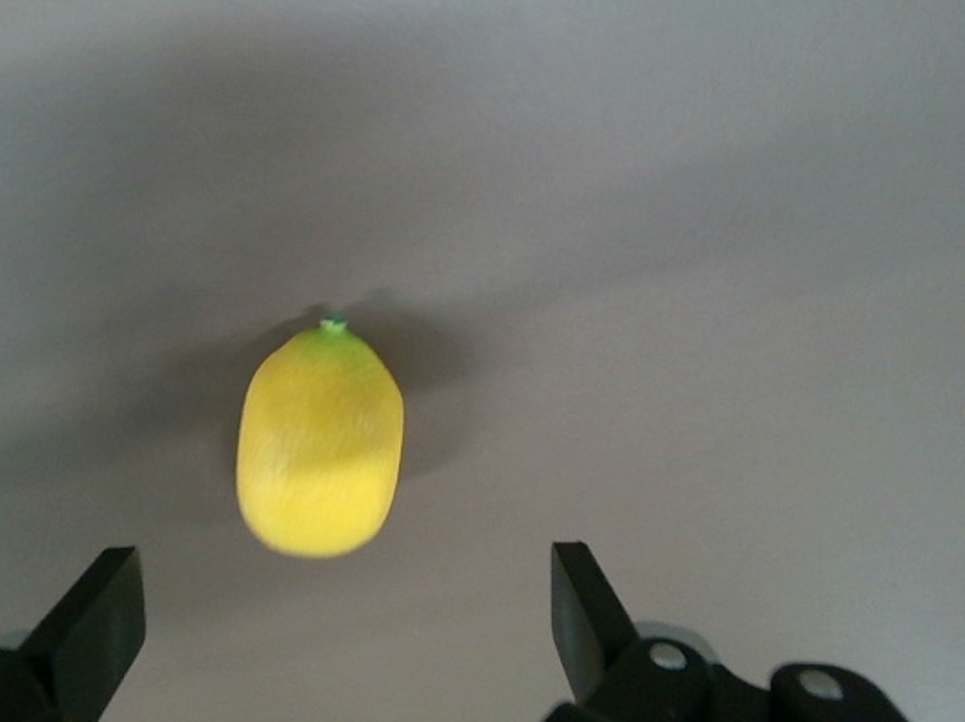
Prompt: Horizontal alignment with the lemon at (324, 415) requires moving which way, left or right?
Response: For the lemon at (324, 415), it's left.

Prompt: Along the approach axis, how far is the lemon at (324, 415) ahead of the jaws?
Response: The lemon at (324, 415) is 75 millimeters ahead.

